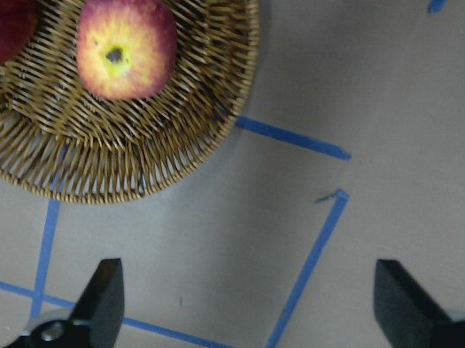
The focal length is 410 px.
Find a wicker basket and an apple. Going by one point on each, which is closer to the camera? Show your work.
Wicker basket: pixel (23, 117), depth ≈ 34.1 cm
Apple: pixel (127, 37), depth ≈ 24.9 cm
Comparison: 24.9 < 34.1
Closer to the camera: apple
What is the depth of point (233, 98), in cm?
29.6
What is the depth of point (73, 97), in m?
0.34
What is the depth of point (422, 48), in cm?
31.7
